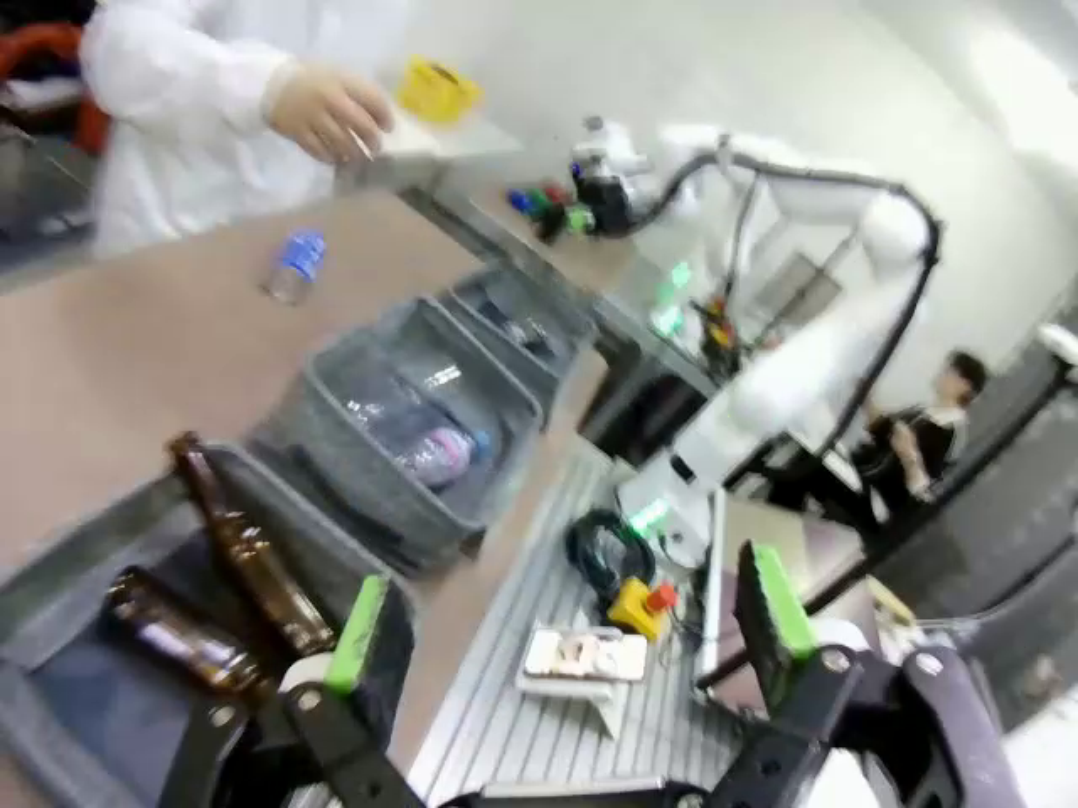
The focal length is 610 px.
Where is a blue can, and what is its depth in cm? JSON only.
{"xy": [293, 276], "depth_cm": 72.1}
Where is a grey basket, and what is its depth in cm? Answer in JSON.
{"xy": [416, 337], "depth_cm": 75.0}
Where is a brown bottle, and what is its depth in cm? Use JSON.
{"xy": [241, 542], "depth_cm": 40.2}
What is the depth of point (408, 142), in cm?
161.1
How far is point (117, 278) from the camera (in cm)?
56.8
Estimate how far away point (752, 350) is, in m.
2.38
